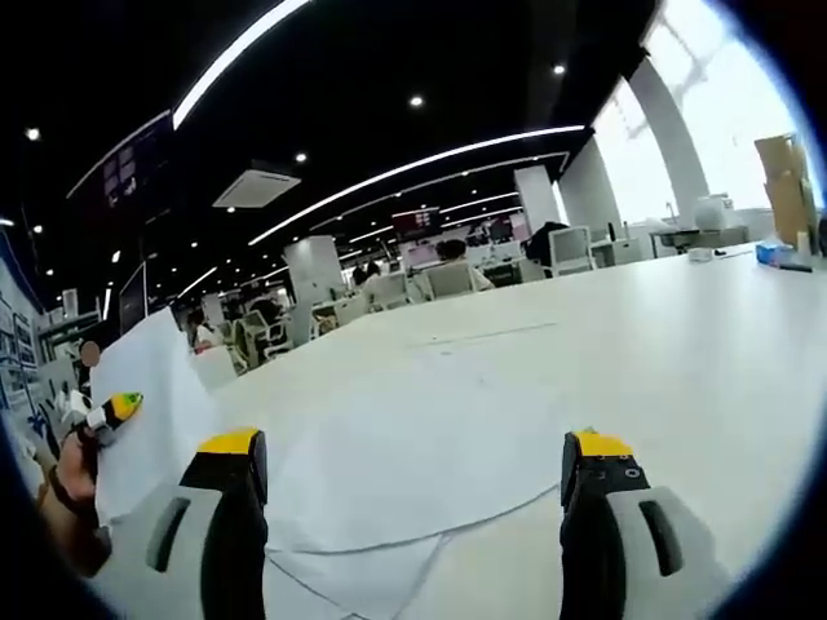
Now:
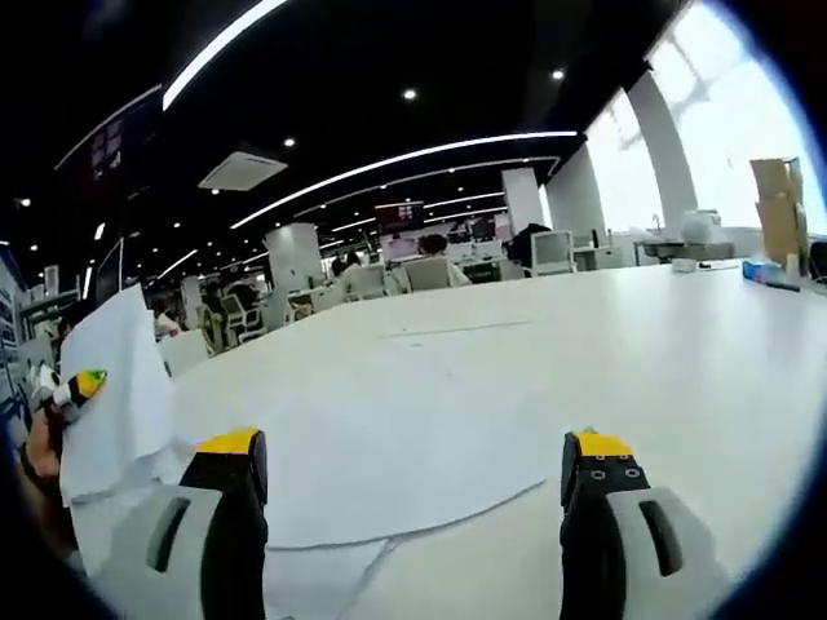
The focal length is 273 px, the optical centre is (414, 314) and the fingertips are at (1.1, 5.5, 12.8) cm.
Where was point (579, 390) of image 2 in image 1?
[602, 389]
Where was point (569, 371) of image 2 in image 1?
[593, 371]
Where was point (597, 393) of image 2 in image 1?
[618, 391]
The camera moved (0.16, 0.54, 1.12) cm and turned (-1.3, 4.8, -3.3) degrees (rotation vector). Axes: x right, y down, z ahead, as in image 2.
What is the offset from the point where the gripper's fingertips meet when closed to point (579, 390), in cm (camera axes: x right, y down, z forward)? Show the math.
In image 1: (602, 389)
Lens distortion: too large to triangulate
Estimated depth ≈ 19.7 cm
Right of the camera ≈ 14.2 cm
Down from the camera ≈ 6.6 cm
Offset = (right, down, depth) − fingertips = (14.2, 6.6, 19.7) − (1.1, 5.5, 12.8) = (13.1, 1.1, 6.9) cm
Would the fingertips close on that exact spot? no
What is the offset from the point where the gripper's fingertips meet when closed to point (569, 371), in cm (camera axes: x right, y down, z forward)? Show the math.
In image 1: (593, 371)
Lens distortion: too large to triangulate
Estimated depth ≈ 23.6 cm
Right of the camera ≈ 15.4 cm
Down from the camera ≈ 5.7 cm
Offset = (right, down, depth) − fingertips = (15.4, 5.7, 23.6) − (1.1, 5.5, 12.8) = (14.3, 0.2, 10.8) cm
Would the fingertips close on that exact spot? no
